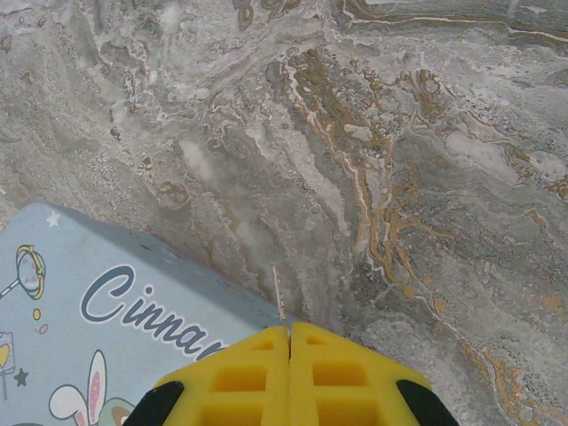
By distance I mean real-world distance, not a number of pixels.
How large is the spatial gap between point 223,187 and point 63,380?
0.385ft

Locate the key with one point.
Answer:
[280,297]

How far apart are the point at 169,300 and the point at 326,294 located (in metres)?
0.08

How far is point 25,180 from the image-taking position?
0.24 metres

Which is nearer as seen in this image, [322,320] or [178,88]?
[322,320]

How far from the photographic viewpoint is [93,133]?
232 millimetres

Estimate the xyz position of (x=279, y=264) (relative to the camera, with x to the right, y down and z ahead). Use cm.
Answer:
(-0.4, 2.8, 18.6)

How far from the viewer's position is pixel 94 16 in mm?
255

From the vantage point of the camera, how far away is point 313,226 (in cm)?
18.7

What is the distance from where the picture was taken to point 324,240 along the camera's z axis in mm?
184

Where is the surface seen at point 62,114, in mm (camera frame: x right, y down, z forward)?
(-157, -69, 241)

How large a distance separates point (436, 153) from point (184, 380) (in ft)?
0.54

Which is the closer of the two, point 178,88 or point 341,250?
point 341,250

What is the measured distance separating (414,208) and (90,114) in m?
0.22

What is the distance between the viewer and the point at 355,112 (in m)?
0.20

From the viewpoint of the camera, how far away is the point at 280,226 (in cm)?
19.0

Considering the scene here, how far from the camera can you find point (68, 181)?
22.8 centimetres

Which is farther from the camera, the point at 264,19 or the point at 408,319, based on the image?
the point at 264,19
